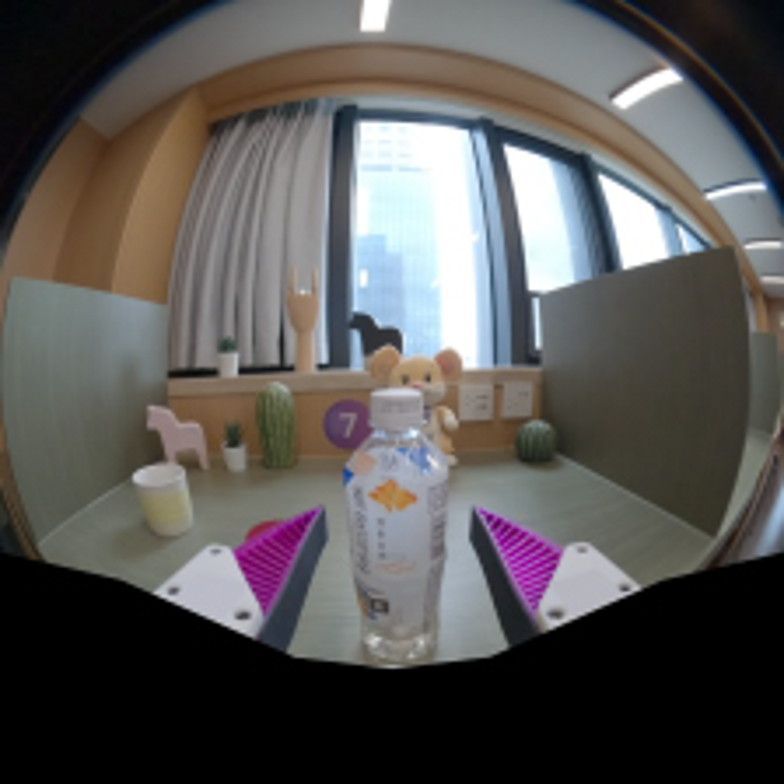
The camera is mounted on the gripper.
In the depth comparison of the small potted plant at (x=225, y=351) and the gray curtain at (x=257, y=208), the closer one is the small potted plant.
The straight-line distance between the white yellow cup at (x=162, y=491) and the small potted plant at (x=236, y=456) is 0.292 m.
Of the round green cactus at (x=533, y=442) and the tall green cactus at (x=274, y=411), the round green cactus is less tall.
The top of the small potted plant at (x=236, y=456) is 0.101 m above the table.
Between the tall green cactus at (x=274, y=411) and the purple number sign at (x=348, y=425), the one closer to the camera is the tall green cactus.
